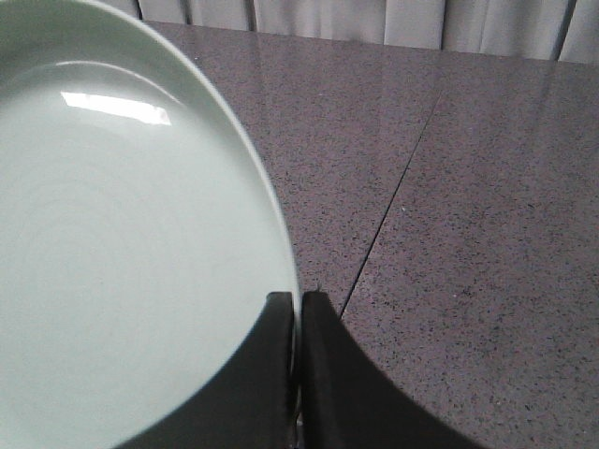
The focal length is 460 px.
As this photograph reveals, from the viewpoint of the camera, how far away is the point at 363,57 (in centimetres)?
72.7

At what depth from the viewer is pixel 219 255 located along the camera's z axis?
13.5 centimetres

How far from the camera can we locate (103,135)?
0.145 m

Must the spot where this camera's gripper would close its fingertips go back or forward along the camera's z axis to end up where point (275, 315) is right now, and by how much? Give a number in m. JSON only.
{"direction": "back", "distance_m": 0.021}

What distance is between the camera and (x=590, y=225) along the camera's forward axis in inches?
16.25

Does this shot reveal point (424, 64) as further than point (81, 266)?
Yes

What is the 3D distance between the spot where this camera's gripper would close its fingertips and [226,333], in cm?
2.6

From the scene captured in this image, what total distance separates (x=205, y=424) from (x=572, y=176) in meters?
0.502

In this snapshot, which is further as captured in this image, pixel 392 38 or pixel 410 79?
pixel 392 38

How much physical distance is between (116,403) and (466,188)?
1.306 feet

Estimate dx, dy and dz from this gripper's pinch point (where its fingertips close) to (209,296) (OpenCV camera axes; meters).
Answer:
(-0.026, -0.004, 0.016)

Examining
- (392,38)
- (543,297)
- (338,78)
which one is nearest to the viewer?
(543,297)

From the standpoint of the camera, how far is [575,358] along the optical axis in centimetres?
31.5

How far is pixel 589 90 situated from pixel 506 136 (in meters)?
0.175

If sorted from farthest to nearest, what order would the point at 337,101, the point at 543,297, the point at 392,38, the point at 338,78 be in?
1. the point at 392,38
2. the point at 338,78
3. the point at 337,101
4. the point at 543,297

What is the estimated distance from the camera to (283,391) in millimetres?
73

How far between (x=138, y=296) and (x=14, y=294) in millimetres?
45

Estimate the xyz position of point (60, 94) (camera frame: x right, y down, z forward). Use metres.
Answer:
(-0.076, -0.036, 0.149)

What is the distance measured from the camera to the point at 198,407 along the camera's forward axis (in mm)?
67

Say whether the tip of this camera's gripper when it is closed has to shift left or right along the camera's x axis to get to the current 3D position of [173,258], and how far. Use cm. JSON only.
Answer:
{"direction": "left", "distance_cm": 3.8}

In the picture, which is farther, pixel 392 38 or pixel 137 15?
pixel 137 15

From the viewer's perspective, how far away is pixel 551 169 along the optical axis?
479 millimetres

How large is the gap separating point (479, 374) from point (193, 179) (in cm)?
25.8

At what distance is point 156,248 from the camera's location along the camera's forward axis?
0.141 metres

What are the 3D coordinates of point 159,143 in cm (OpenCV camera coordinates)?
(-4.2, -2.0, 14.0)

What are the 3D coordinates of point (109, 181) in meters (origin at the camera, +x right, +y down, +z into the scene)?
(-0.059, -0.008, 0.145)

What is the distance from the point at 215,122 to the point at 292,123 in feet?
1.488
